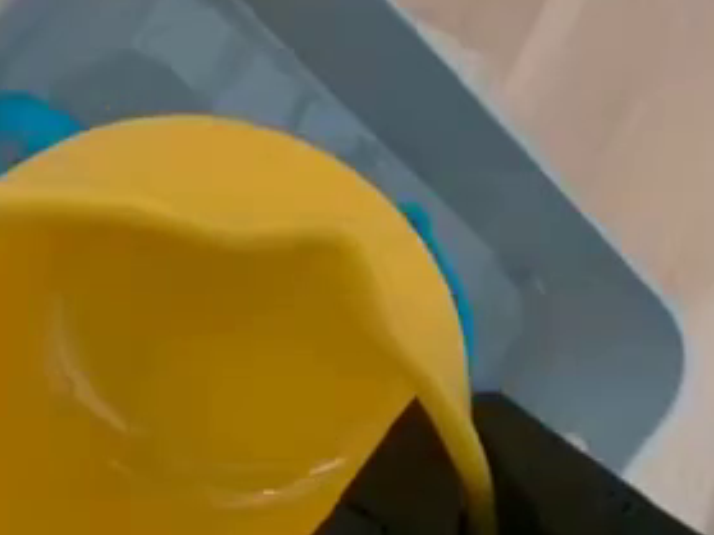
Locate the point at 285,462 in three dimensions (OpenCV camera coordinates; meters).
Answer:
(-0.011, 0.031, 0.130)

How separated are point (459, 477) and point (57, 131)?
18.9cm

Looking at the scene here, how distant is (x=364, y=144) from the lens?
26.3 centimetres

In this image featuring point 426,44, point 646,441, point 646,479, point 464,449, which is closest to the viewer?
point 464,449

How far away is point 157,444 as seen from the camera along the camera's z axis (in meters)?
0.13

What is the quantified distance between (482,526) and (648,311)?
154 millimetres

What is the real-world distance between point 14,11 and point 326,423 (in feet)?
0.55

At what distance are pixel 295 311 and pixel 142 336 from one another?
2.4 cm

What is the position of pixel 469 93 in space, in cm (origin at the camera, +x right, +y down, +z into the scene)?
(2.5, -3.9, 18.8)

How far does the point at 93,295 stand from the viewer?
12.1 centimetres

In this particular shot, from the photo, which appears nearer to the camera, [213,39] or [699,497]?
[213,39]

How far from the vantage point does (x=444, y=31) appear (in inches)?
10.68

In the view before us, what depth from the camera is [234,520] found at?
0.13 meters

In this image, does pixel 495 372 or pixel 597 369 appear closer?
pixel 597 369

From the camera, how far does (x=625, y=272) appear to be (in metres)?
0.21

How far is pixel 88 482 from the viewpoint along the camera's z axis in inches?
4.84

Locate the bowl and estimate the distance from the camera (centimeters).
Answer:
(172, 369), 12.5 centimeters

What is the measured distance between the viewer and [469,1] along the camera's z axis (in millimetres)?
272
